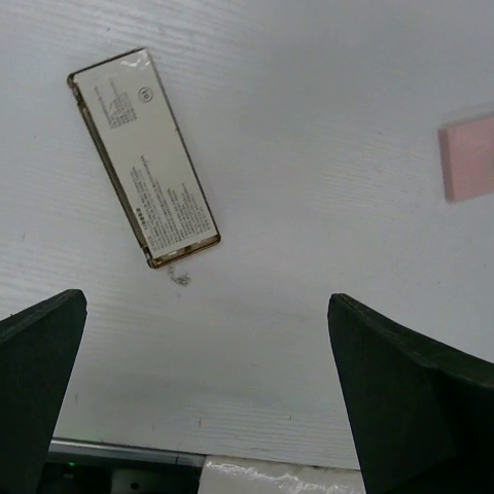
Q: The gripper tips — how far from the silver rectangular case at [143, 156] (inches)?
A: about 5.2 inches
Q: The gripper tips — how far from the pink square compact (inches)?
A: about 9.9 inches
